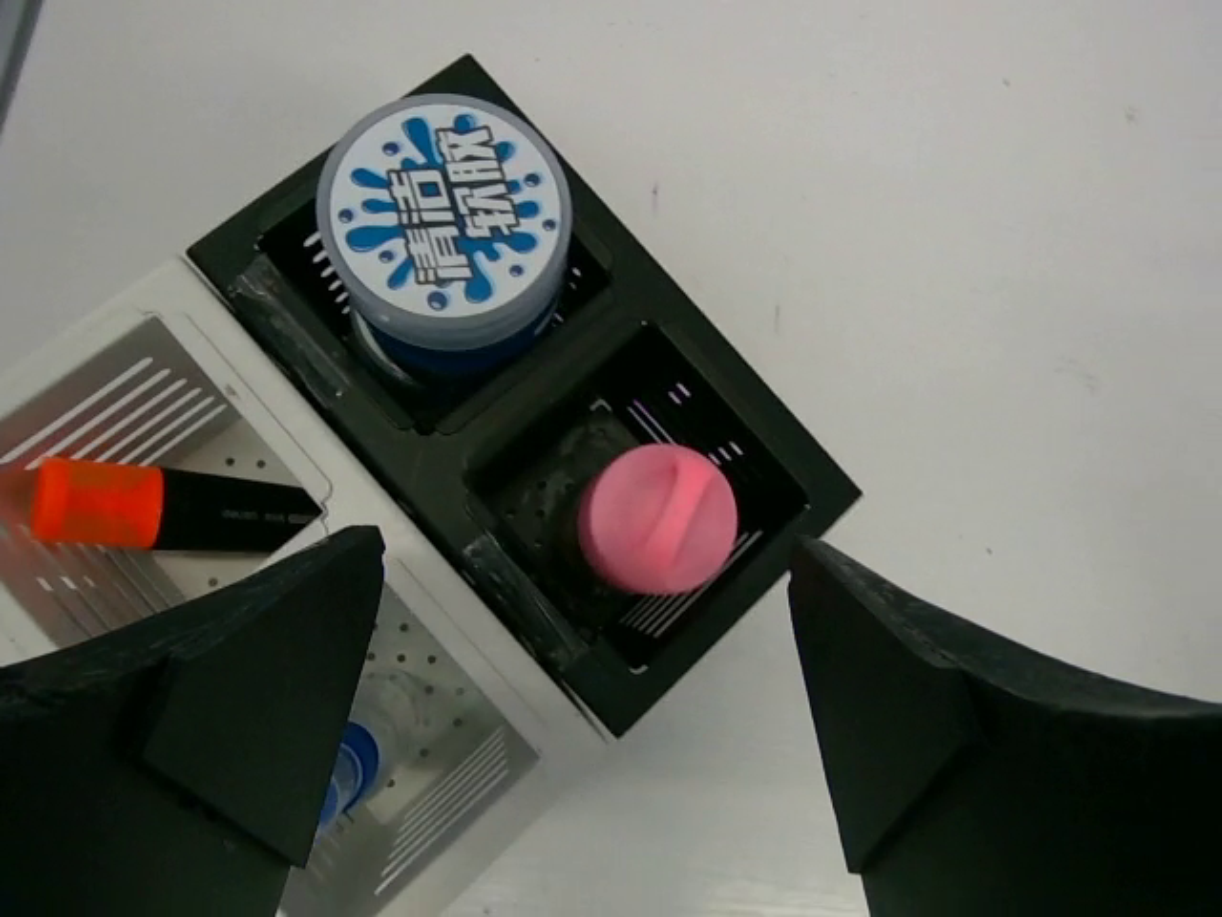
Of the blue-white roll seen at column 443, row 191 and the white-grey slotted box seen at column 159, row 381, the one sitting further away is the white-grey slotted box.
